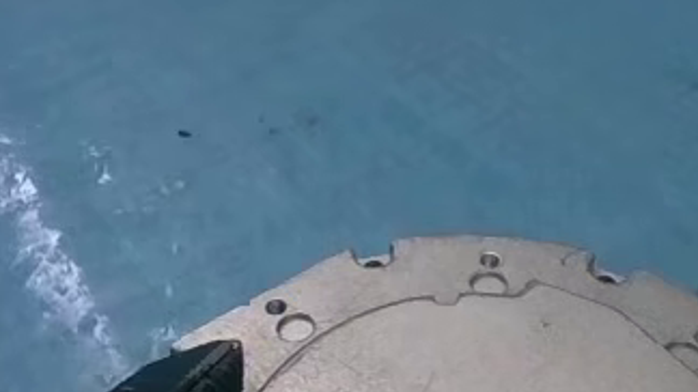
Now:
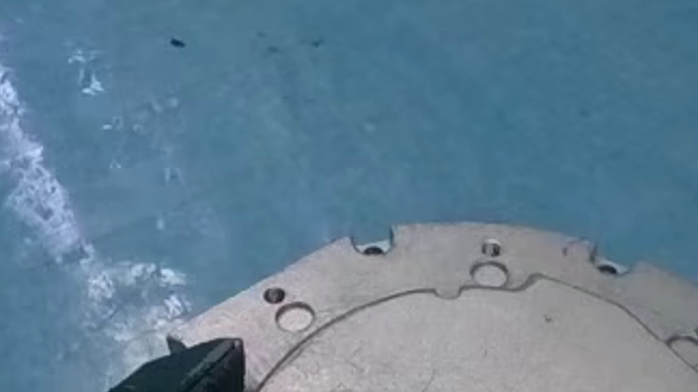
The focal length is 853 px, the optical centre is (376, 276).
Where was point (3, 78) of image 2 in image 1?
[24, 177]
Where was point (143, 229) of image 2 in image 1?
[152, 297]
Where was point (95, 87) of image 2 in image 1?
[108, 177]
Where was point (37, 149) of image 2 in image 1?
[55, 235]
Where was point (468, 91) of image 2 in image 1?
[453, 152]
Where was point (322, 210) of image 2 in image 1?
hidden
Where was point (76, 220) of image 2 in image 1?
[91, 294]
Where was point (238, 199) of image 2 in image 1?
[240, 262]
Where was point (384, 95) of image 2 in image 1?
[374, 162]
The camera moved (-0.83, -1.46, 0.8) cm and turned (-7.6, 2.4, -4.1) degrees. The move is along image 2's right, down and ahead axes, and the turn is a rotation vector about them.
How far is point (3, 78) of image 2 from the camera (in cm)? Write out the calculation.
In image 1: (24, 177)
Lens distortion: small
Without the rotation = (24, 177) rotated by (7.6, -2.4, 4.1) degrees = (-16, 29)
Shift in y = 29 - 78 = -49 px
Pixels from centre = 29 - 276 = -247 px
Depth = (focal length * move down - pixels from centre * move ahead) / shift = (853 * (-1.46) - (-247) * 0.8) / (-49) = (-1245.38 - (-197.6)) / (-49) = -1047.78 / (-49) = 21.4 cm
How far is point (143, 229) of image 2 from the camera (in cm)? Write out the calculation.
In image 1: (152, 297)
Lens distortion: small
Without the rotation = (152, 297) rotated by (7.6, -2.4, 4.1) degrees = (115, 165)
Shift in y = 165 - 229 = -64 px
Pixels from centre = 165 - 276 = -111 px
Depth = (focal length * move down - pixels from centre * move ahead) / shift = (853 * (-1.46) - (-111) * 0.8) / (-64) = (-1245.38 - (-88.8)) / (-64) = -1156.58 / (-64) = 18.1 cm
